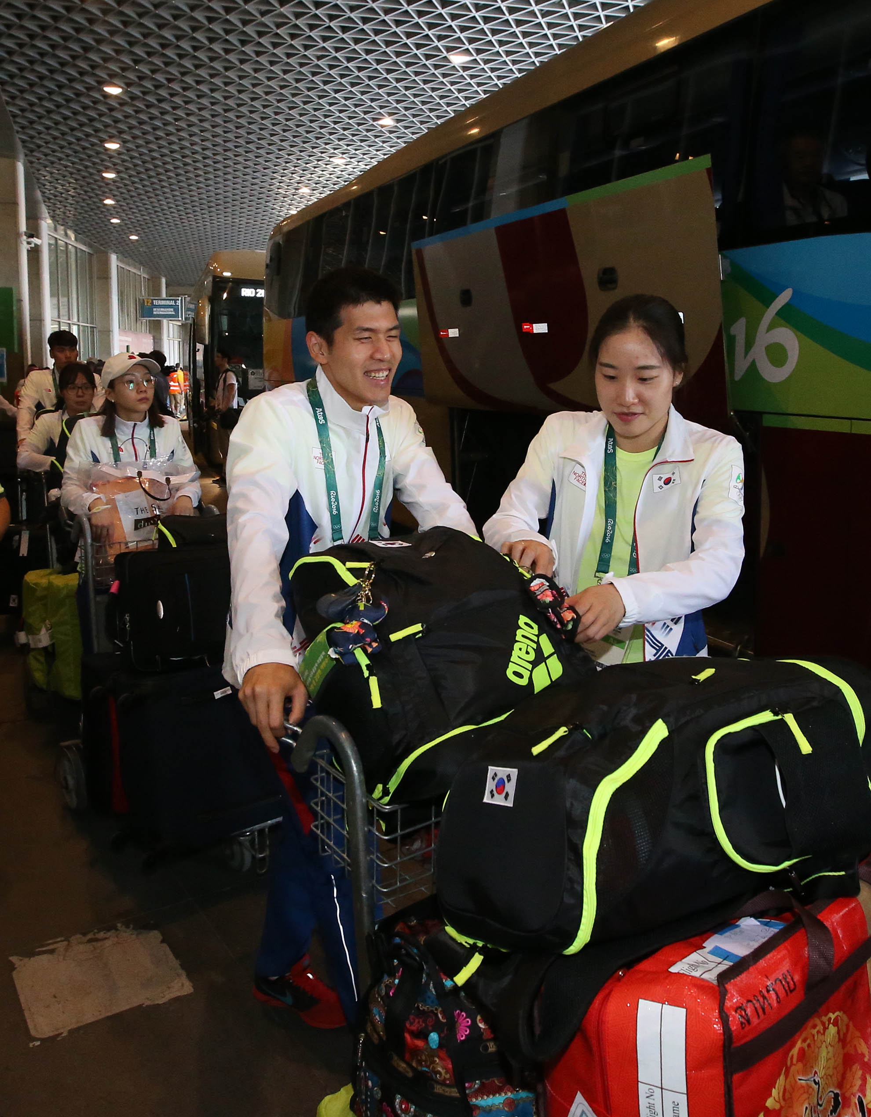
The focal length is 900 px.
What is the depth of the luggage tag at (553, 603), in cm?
172.6
